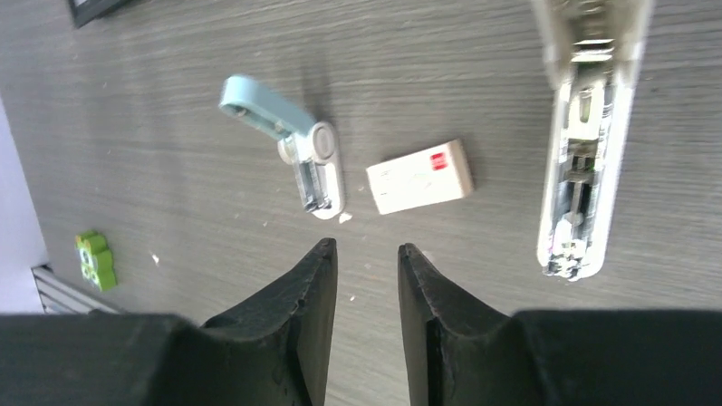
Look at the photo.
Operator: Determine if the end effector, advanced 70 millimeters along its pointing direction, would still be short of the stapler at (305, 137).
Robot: yes
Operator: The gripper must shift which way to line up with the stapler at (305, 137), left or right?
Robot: Left, judging by the image.
